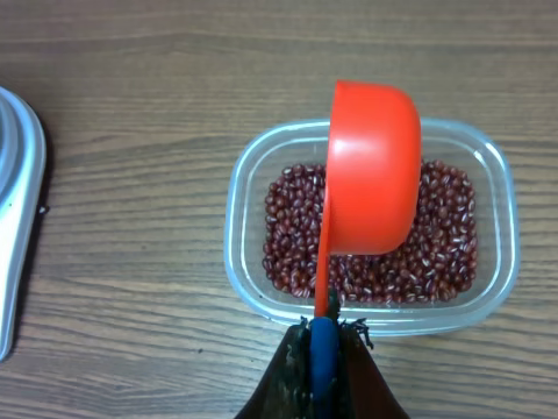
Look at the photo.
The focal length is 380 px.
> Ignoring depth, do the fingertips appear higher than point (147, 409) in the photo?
Yes.
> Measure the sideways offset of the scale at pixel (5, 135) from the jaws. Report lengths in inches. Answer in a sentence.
The lateral shift required before the jaws line up with the scale is 9.8 inches to the left.
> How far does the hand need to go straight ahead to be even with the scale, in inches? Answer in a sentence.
Counting only the direction the gripper points, the scale is ahead of the jaw tips by 8.0 inches.
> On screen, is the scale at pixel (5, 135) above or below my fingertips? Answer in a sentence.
The scale at pixel (5, 135) appears above the fingertips in the frame.
